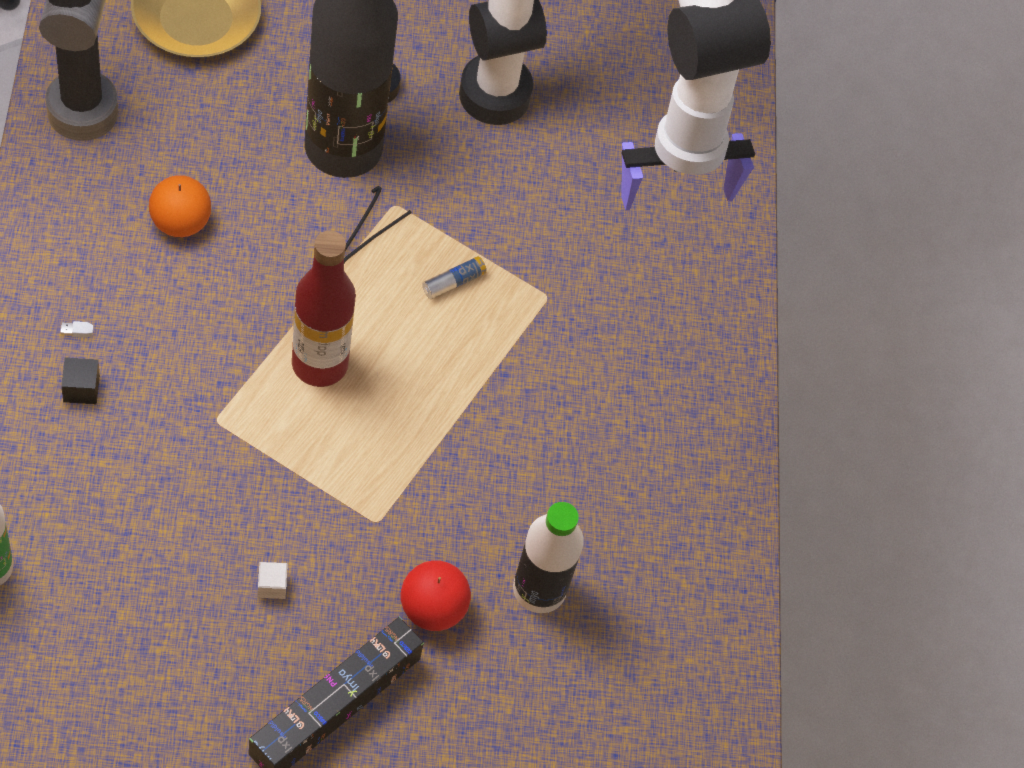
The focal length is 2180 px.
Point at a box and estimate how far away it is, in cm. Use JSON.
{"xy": [336, 697], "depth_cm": 207.8}
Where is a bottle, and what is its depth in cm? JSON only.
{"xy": [324, 315], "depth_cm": 216.8}
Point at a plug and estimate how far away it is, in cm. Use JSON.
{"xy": [77, 329], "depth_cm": 228.0}
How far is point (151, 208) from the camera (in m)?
2.327
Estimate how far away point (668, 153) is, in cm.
194.9
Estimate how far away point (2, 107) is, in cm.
338.3
